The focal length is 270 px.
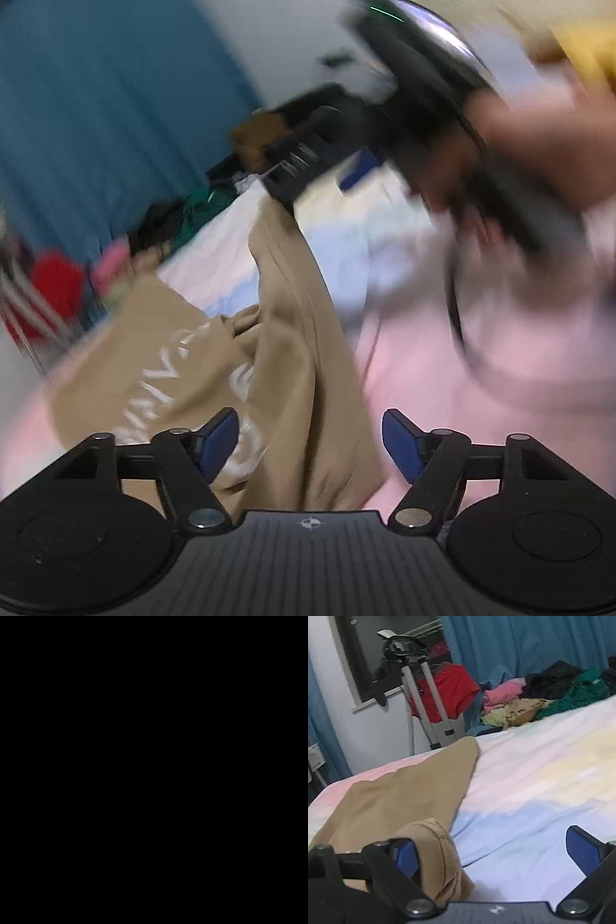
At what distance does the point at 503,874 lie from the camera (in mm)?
249

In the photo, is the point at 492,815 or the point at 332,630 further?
the point at 332,630

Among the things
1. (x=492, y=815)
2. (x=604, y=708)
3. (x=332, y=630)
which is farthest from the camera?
(x=332, y=630)

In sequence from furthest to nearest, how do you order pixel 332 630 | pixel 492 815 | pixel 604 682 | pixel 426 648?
pixel 332 630, pixel 426 648, pixel 604 682, pixel 492 815

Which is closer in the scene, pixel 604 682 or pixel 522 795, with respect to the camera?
pixel 522 795

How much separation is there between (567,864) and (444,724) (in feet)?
3.93

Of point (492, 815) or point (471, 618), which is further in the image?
point (471, 618)

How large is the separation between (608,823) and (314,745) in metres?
1.95

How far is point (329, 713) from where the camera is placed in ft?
6.02

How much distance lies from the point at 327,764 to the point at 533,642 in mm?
1690

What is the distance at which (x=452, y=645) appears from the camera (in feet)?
4.66

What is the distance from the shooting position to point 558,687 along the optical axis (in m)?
1.18

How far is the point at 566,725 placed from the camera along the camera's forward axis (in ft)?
1.67

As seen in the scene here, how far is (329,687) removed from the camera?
1758 mm

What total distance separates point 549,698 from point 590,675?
0.24 m

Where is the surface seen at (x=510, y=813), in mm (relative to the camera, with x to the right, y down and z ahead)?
(62, 56, 338)

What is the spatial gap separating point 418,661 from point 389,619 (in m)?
0.78

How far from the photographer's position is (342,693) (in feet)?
5.80

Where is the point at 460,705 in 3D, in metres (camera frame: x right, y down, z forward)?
(-0.009, -0.329, 1.330)

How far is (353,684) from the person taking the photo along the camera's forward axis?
1.76 m

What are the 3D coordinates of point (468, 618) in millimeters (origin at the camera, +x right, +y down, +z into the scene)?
(15, -875, 1352)

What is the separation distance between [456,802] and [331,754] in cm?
180.1

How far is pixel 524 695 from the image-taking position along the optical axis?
1.30 meters
